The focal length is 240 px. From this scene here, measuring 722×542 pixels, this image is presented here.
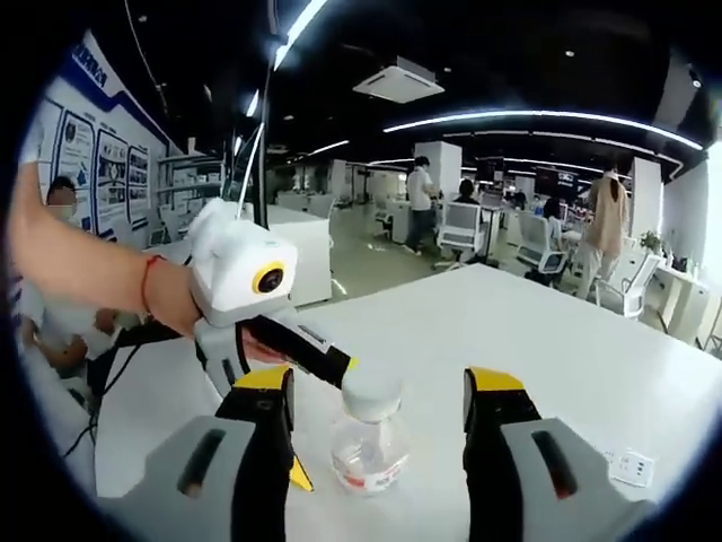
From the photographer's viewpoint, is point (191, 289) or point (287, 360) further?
point (287, 360)

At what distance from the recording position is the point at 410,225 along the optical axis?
370.1 cm

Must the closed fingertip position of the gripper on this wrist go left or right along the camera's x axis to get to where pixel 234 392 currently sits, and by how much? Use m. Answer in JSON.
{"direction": "left", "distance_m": 0.068}

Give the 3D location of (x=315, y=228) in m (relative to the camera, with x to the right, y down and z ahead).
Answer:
(-0.460, -0.274, 1.834)

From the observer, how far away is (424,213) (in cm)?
344.2

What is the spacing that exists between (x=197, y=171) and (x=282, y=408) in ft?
16.554

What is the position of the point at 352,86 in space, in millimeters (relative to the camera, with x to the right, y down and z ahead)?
(-295, -2485, 2662)

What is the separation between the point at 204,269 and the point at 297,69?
3.470 meters

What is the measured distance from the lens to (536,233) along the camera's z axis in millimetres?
2110

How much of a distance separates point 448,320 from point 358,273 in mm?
2333

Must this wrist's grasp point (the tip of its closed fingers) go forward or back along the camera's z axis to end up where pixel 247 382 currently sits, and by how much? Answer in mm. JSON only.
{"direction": "back", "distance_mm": 44}

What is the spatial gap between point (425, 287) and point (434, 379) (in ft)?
1.189

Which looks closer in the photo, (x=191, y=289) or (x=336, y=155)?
(x=191, y=289)

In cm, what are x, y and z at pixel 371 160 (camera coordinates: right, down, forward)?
(-4.1, -240.2, 523.1)

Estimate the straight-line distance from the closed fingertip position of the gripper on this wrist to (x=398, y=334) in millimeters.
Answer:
326

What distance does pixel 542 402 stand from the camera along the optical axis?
0.240 metres

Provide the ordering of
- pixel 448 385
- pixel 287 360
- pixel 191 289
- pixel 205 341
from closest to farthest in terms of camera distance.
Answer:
pixel 205 341 → pixel 191 289 → pixel 287 360 → pixel 448 385

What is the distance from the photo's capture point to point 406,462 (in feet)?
0.627

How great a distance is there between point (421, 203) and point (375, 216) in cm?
155.4

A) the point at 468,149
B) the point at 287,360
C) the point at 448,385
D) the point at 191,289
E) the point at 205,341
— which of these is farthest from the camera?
the point at 468,149

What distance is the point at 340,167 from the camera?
5.093m

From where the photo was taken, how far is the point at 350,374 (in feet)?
0.379

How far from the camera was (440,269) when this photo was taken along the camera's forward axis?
2.922 m

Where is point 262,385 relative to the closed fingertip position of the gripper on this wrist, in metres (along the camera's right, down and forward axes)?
(-0.058, -0.004, -0.045)

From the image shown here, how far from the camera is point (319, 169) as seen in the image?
193.55 inches

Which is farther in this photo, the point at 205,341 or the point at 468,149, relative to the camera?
the point at 468,149

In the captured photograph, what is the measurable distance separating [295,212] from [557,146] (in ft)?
17.352
